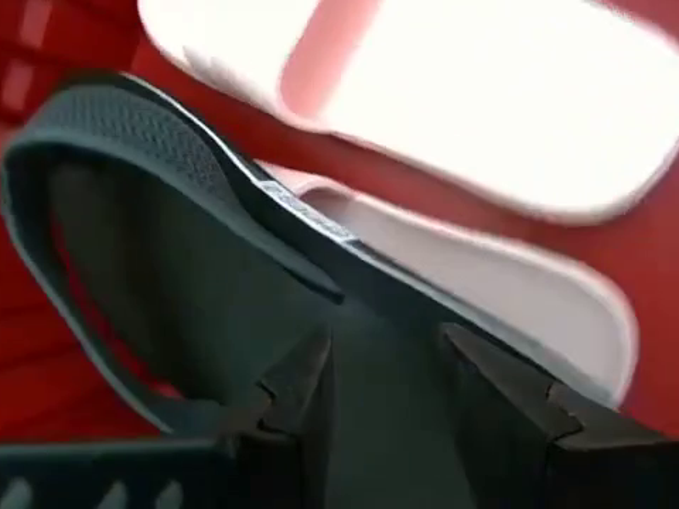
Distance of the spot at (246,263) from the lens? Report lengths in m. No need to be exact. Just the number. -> 0.18
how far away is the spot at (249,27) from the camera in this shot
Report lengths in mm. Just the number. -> 177
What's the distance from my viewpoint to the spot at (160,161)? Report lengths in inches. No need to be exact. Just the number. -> 5
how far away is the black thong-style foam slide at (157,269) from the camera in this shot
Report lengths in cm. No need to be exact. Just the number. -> 19
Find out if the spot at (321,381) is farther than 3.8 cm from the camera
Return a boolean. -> true
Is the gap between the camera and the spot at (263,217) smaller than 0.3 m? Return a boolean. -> true
